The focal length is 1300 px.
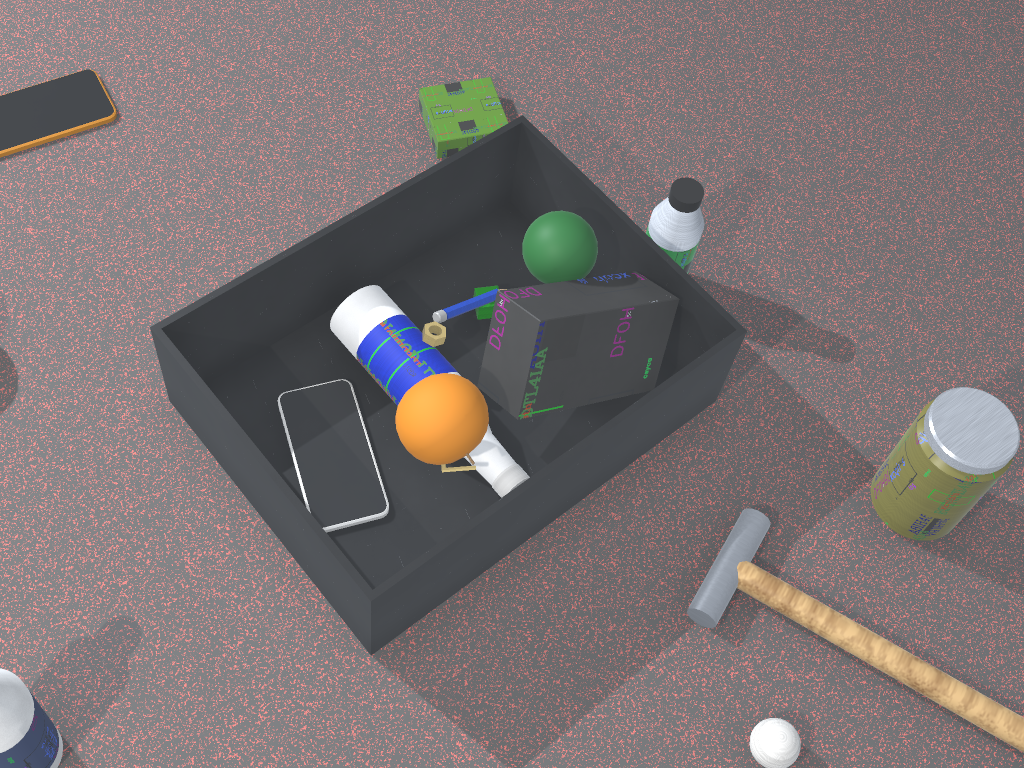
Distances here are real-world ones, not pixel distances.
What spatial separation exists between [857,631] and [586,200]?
44.9 cm

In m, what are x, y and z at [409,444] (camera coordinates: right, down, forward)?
(-0.082, 0.048, 1.038)

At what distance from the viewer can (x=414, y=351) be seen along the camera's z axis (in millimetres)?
1137

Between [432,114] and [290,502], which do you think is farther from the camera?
[432,114]

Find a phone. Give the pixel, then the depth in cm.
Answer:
[333, 455], 113.5 cm

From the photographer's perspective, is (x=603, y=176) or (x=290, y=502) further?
(x=603, y=176)

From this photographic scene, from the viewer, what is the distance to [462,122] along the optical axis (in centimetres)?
132.6

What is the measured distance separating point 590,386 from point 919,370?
1.149ft

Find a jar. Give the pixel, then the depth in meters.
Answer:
[945, 463], 1.053 meters

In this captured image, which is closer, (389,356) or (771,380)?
(389,356)

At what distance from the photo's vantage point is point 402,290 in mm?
1242

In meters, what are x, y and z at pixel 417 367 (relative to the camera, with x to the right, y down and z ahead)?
(-0.082, -0.014, 1.129)

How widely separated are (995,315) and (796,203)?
8.98 inches

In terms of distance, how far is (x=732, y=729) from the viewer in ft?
3.458

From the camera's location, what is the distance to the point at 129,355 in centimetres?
118.1

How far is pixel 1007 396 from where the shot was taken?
1.247m

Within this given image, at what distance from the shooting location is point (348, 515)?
1107mm

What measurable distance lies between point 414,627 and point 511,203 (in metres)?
0.457

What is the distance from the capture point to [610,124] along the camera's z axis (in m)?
1.380
